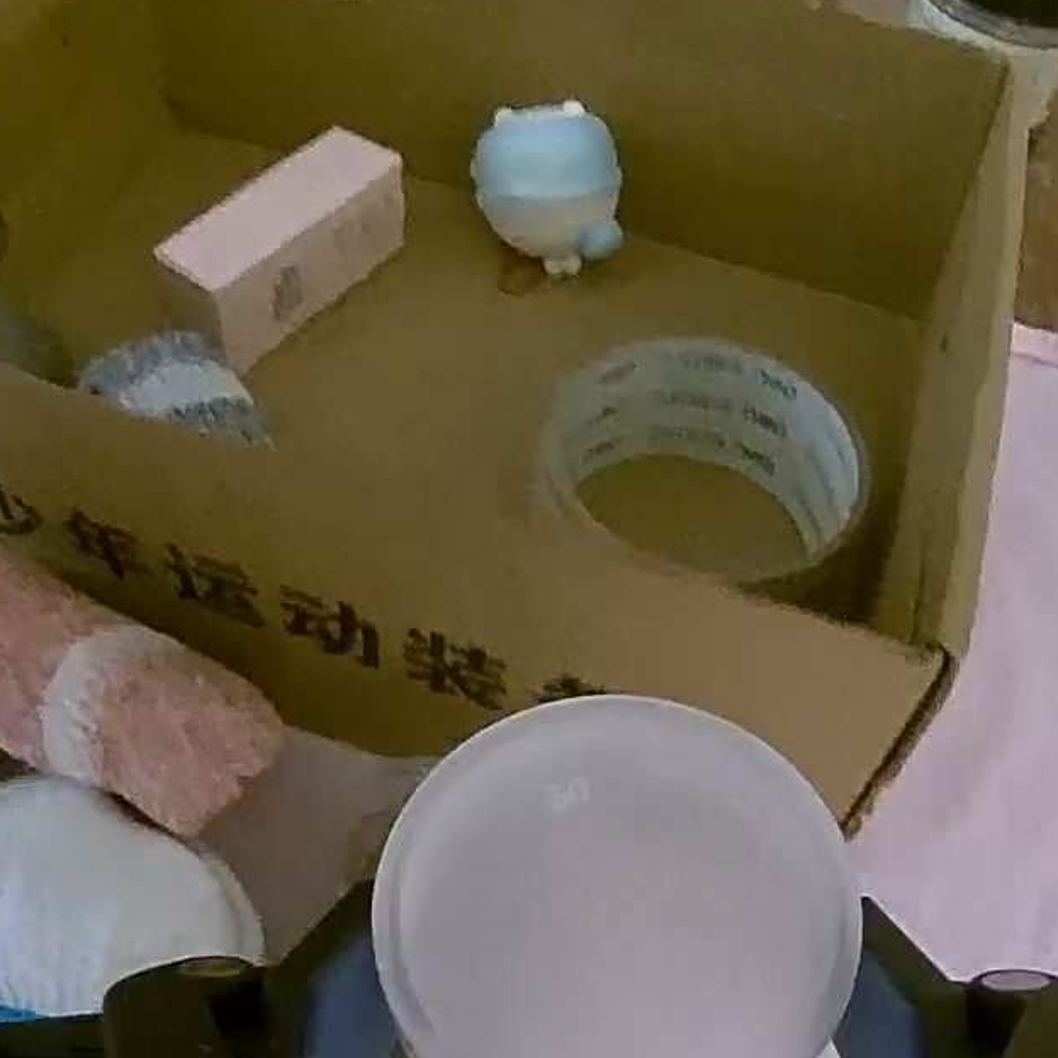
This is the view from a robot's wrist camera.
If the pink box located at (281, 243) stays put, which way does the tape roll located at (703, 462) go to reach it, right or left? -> left
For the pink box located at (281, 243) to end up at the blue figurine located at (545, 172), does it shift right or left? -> right
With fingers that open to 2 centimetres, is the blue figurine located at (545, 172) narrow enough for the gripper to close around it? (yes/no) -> No
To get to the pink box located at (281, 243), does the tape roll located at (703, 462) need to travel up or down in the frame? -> up
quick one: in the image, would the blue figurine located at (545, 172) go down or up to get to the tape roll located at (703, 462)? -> down
